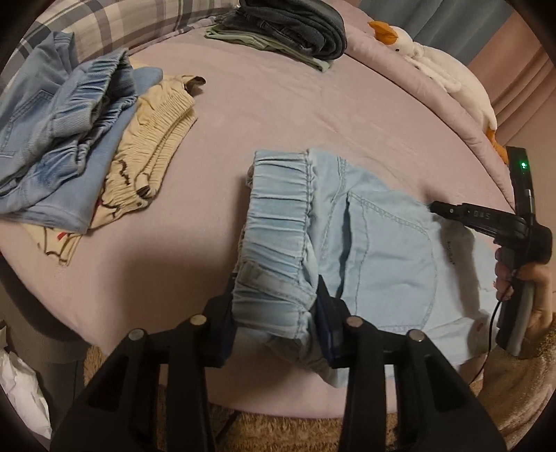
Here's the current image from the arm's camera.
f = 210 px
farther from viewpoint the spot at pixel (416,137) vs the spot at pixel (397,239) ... The spot at pixel (416,137)
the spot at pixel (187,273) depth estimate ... 12.4 cm
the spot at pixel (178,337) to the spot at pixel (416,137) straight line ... 43.4 cm
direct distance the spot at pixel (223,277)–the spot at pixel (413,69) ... 70.4 cm
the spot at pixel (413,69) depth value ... 39.5 cm
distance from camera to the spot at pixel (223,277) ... 13.1 cm
